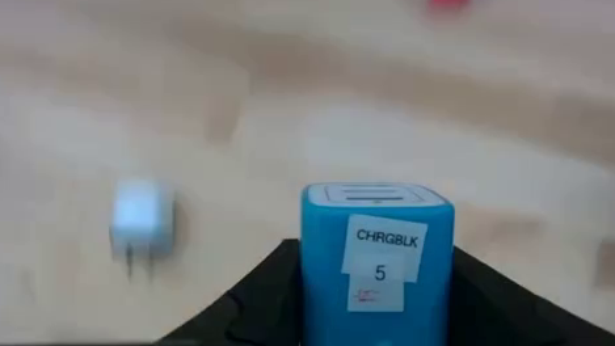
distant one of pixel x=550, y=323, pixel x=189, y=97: pixel x=189, y=97
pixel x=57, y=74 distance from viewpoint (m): 0.30
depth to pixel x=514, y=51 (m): 0.28
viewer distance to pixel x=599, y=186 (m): 0.26
